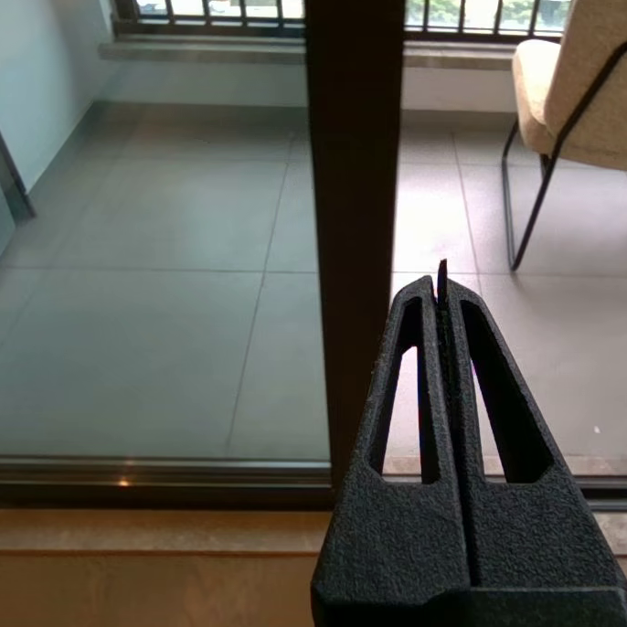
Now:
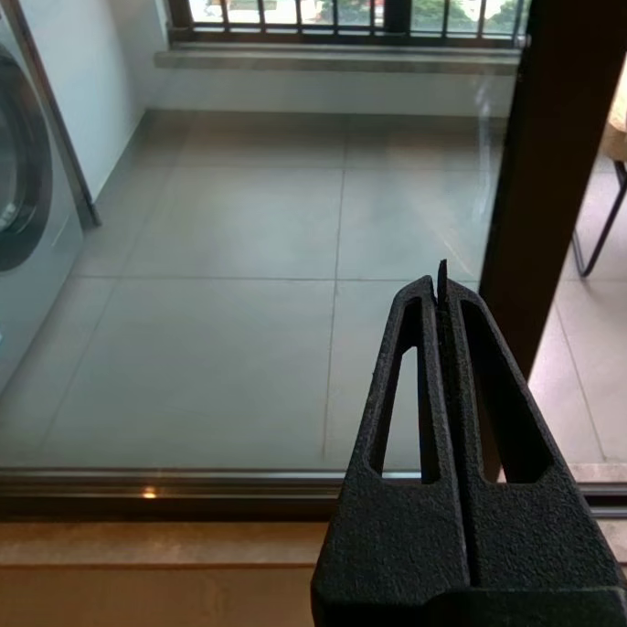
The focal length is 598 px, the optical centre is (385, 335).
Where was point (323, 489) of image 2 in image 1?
[208, 477]
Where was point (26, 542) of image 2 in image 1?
out of view
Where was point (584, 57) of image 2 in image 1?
[355, 38]
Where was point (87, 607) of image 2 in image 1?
out of view
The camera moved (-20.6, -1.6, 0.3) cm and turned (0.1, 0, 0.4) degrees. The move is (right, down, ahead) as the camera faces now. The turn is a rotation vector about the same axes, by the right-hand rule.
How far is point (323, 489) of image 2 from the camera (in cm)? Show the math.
Same point in image 1: (208, 477)
Lens distortion: small
Without the rotation = (208, 477) rotated by (-0.1, 0, -0.4) degrees = (209, 479)
Parallax in x = 209 - 323 = -114 px
Pixels from centre = 209 - 385 = -176 px
Depth = (focal length * move right - pixels from centre * move ahead) / parallax = (598 * (-20.6) - (-176) * 0.3) / (-114) = (-12318.8 - (-52.8)) / (-114) = -12266 / (-114) = 107.6 cm
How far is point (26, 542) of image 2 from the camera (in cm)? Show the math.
Same point in image 1: out of view, so can't triangulate
Depth ≈ 109.0 cm
